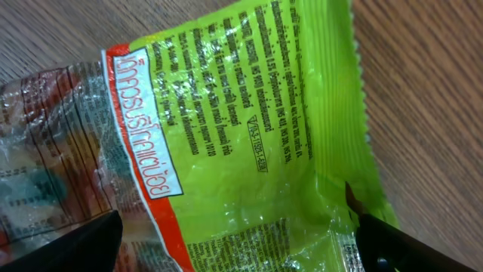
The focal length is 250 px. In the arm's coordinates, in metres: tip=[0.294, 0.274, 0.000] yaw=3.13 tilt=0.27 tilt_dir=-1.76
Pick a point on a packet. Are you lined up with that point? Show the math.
Packet: at (195, 133)
Spot straight below the gripper: (238, 219)
Gap right in the image ≈ -0.016 m
Gap up in the image ≈ 0.036 m
Image right, in the arm's axes = (cos(yaw), sin(yaw)) = (cos(3.13), sin(3.13)) = (-1.000, 0.012)
Image up, in the arm's axes = (-sin(yaw), cos(yaw)) = (-0.012, -1.000)
Move = gap right × image right + gap up × image up = -0.016 × (-1.000, 0.012) + 0.036 × (-0.012, -1.000) = (0.016, -0.036) m
New position = tip + move = (0.294, 0.274) + (0.016, -0.036) = (0.310, 0.238) m
Distance to move = √(0.016² + (-0.036)²) = 0.039 m
Lined up (within 0.02 m)? 0.039 ≥ 0.02, so no
